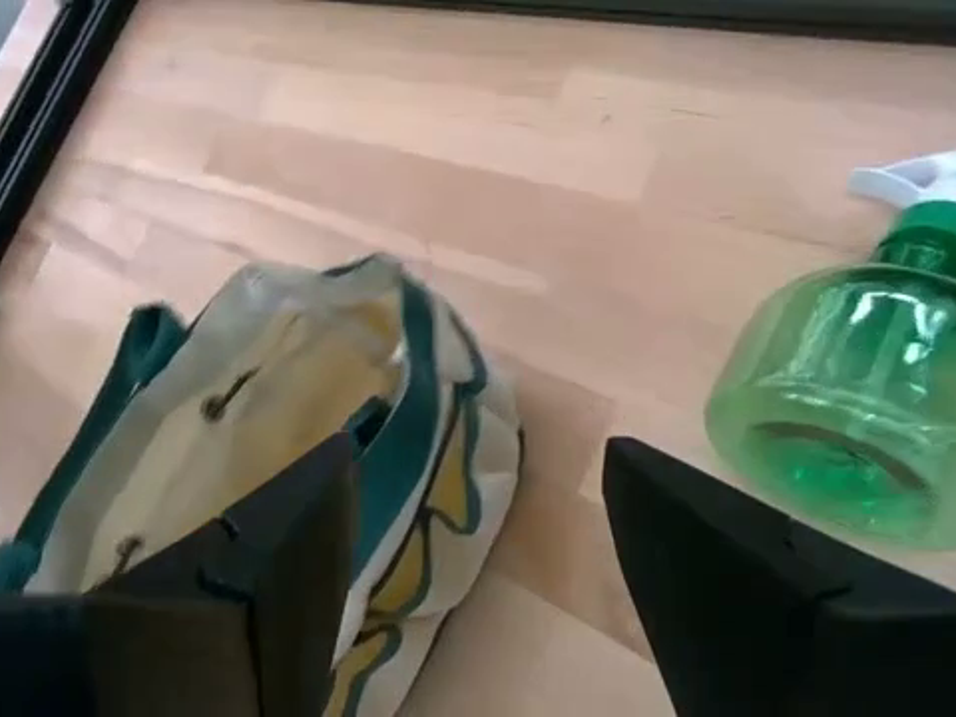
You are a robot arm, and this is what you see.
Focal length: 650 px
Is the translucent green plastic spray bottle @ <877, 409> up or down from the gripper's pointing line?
down

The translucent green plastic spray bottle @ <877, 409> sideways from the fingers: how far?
right: 5 in

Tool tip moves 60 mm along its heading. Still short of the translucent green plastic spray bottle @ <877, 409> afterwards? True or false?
true

